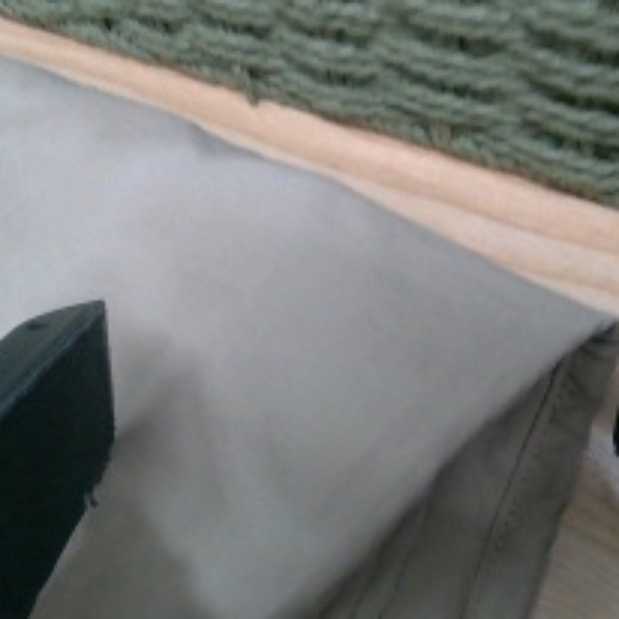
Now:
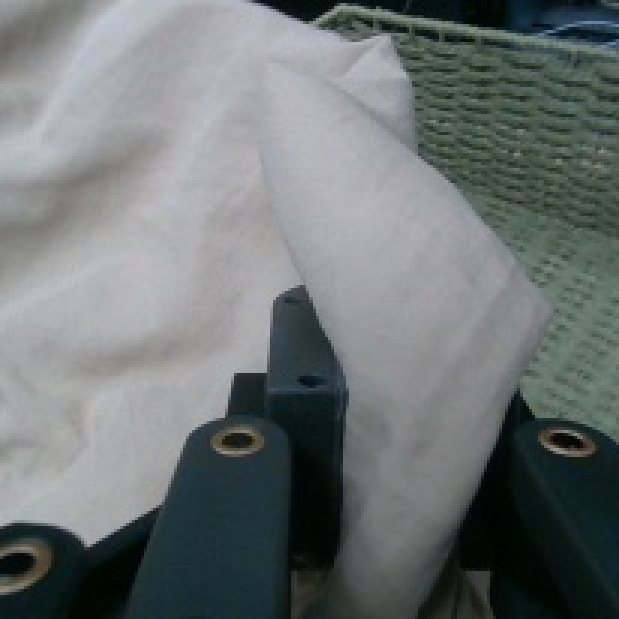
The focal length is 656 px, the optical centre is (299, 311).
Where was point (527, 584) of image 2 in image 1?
on the gripper
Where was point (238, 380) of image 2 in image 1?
moved
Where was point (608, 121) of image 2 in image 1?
out of view
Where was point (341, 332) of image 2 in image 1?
moved
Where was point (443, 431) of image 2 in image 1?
moved
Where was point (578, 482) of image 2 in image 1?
on the gripper
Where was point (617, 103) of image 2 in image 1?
out of view
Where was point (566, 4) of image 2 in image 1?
out of view
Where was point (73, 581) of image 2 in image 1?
on the gripper
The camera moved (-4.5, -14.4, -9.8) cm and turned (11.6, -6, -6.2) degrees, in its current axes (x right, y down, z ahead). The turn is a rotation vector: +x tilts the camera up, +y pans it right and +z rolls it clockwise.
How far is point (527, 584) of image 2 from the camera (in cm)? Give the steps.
Match in image 1: it moves with the camera, so can't triangulate
Depth by eye ≈ 7.0 cm
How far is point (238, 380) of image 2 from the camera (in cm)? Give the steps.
Match in image 1: it moved, so can't triangulate
Depth by eye ≈ 9.2 cm
